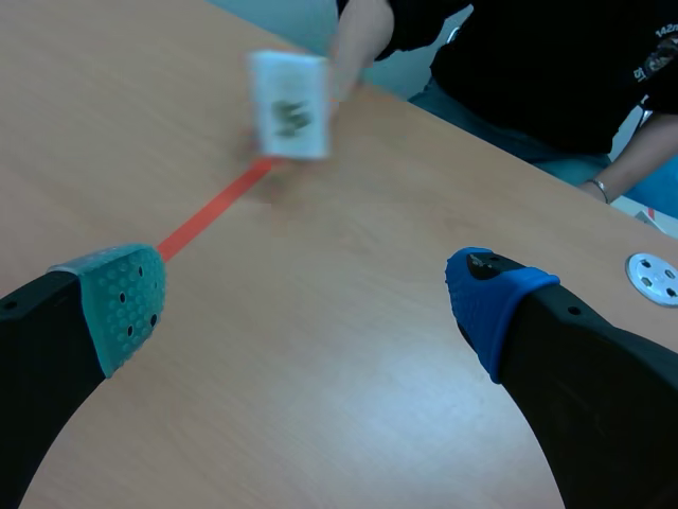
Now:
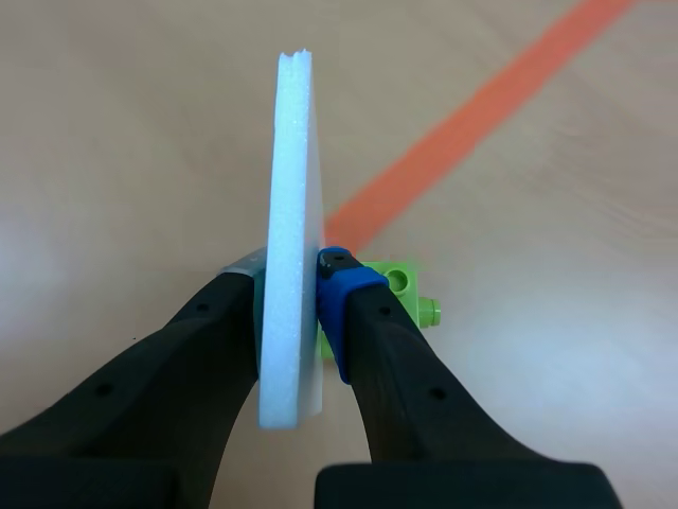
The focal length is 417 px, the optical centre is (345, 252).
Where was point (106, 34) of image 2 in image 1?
[47, 148]
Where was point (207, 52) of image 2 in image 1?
[109, 155]
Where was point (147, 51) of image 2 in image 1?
[74, 156]
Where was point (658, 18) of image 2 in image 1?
[336, 131]
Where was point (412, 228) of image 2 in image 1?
[221, 224]
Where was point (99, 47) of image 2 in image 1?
[44, 155]
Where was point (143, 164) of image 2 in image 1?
[81, 208]
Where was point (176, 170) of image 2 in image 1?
[100, 209]
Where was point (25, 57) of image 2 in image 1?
out of view
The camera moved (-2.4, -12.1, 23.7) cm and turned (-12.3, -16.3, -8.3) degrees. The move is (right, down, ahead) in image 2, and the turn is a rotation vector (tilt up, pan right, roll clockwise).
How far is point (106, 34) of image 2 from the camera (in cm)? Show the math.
Match in image 1: (47, 148)
Lens distortion: small
Corrected for the turn = (47, 148) rotated by (12.3, 16.3, 8.3) degrees = (205, 36)
Shift in x = 205 - 106 = 99 px
Pixels from centre = 205 - 345 = -140 px
Depth = (focal length * move right - pixels from centre * move ahead) / shift = (417 * (-2.4) - (-140) * 23.7) / 99 = (-1000.8 - (-3318)) / 99 = 2317.2 / 99 = 23.4 cm
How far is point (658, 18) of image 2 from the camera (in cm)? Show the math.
Match in image 1: (336, 131)
Lens distortion: small
Corrected for the turn = (336, 131) rotated by (12.3, 16.3, 8.3) degrees = (490, 27)
Shift in x = 490 - 658 = -168 px
Pixels from centre = 490 - 345 = 145 px
Depth = (focal length * move right - pixels from centre * move ahead) / shift = (417 * (-2.4) - 145 * 23.7) / (-168) = (-1000.8 - 3436.5) / (-168) = -4437.3 / (-168) = 26.4 cm
